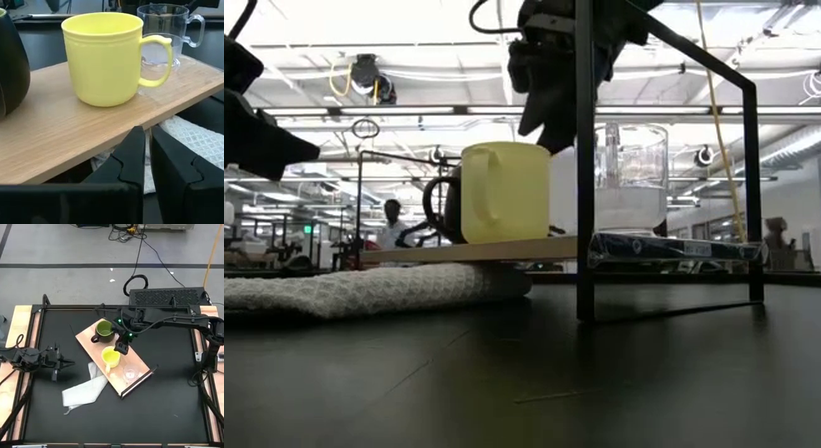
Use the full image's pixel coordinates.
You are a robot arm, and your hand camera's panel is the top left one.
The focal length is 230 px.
the yellow mug located at x=106, y=57 width (real) (inches) ... 4.5
d(the shelf located at x=38, y=138, the yellow mug located at x=106, y=57) (inches) ... 4.2
